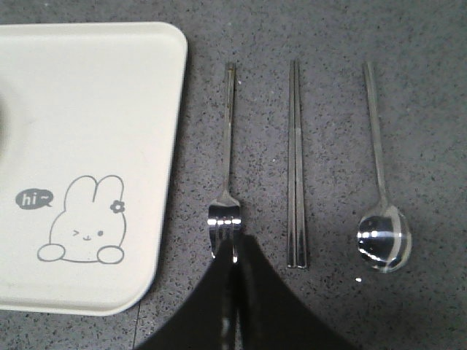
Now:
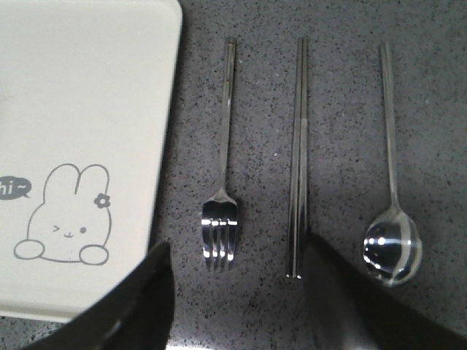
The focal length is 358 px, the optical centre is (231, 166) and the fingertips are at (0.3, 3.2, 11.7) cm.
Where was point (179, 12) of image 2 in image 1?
[184, 43]
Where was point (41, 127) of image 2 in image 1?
[61, 145]
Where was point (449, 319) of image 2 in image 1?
[443, 299]
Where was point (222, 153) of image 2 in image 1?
[225, 161]
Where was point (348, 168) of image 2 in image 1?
[340, 169]
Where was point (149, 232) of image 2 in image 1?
[160, 233]
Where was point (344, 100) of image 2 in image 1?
[334, 112]
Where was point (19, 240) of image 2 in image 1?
[42, 244]
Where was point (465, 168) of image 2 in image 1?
[447, 165]
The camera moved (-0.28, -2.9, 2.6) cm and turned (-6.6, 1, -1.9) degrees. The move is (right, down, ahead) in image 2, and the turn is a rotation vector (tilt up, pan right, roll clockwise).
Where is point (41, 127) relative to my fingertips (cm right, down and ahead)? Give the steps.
Match in image 1: (61, 145)
Lens distortion: small
With the camera's turn undone = (61, 145) rotated by (6.6, -1, 1.9) degrees = (52, 97)
Disparity in y = 97 - 127 = -30 px
Pixels from centre = 97 - 166 = -69 px
Depth = (focal length * move down - pixels from centre * move ahead) / disparity = (358 * (-2.9) - (-69) * 2.6) / (-30) = (-1038.2 - (-179.4)) / (-30) = -858.8 / (-30) = 28.6 cm
Right of the camera ≈ -14.9 cm
Down from the camera ≈ -3.1 cm
Offset = (right, down, depth) - fingertips = (-14.9, -3.1, 28.6) - (0.3, 3.2, 11.7) = (-15.2, -6.3, 16.9) cm
Would the fingertips close on that exact spot? no
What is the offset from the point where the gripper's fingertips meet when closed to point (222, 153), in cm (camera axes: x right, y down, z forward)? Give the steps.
Match in image 1: (225, 161)
Lens distortion: small
With the camera's turn undone = (225, 161) rotated by (6.6, -1, 1.9) degrees = (220, 119)
Disparity in y = 119 - 153 = -34 px
Pixels from centre = 119 - 166 = -47 px
Depth = (focal length * move down - pixels from centre * move ahead) / disparity = (358 * (-2.9) - (-47) * 2.6) / (-34) = (-1038.2 - (-122.2)) / (-34) = -916 / (-34) = 26.9 cm
Right of the camera = (x - centre x) * depth / focal length = (222 - 231) * 26.9 / 358 = -0.7 cm
Down from the camera = (y - centre y) * depth / focal length = (153 - 166) * 26.9 / 358 = -1.0 cm
Offset = (right, down, depth) - fingertips = (-0.7, -1.0, 26.9) - (0.3, 3.2, 11.7) = (-1.0, -4.2, 15.2) cm
Would the fingertips close on that exact spot? no
